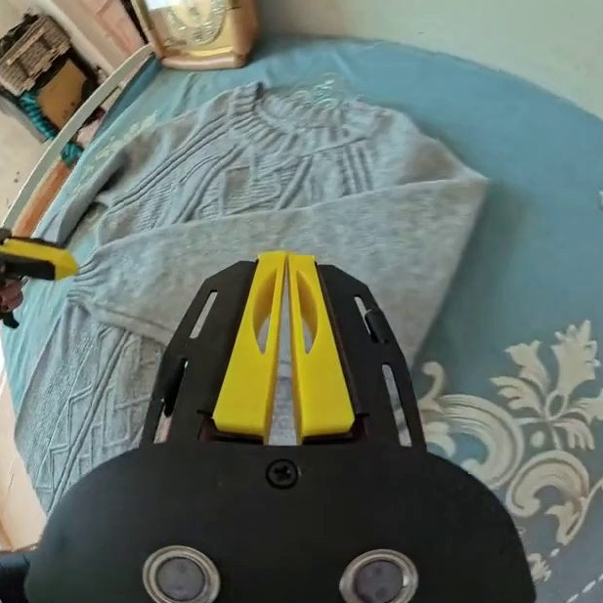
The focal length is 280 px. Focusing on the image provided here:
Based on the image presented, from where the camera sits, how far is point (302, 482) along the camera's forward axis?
49 mm

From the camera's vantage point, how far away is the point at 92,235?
38.4cm

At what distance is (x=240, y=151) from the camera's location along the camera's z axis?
303mm

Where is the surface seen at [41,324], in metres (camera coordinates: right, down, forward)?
(-0.477, 0.062, 0.372)

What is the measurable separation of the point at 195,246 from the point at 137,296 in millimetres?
96

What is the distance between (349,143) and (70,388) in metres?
0.48

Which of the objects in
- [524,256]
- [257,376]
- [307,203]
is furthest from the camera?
[307,203]

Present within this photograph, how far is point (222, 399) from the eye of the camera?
0.218ft

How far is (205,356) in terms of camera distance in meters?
0.07

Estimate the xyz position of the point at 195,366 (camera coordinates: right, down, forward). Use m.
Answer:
(-0.029, 0.019, 0.072)

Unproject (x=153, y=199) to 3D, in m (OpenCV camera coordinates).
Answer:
(-0.208, -0.138, 0.334)

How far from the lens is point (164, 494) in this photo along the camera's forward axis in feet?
0.14

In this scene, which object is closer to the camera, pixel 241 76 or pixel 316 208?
pixel 316 208

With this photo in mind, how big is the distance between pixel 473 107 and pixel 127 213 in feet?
1.58

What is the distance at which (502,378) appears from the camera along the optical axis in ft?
0.57

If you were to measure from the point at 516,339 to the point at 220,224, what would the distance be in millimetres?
288

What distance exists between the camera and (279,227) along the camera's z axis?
0.25 meters

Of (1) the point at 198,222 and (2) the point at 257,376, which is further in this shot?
(1) the point at 198,222

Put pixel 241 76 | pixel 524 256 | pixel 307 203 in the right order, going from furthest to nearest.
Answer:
pixel 241 76, pixel 307 203, pixel 524 256

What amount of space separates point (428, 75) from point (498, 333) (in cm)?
31.9

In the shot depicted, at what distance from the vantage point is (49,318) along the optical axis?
0.37 m

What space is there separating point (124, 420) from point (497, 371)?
35.5 cm

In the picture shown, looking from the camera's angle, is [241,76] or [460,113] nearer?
[460,113]
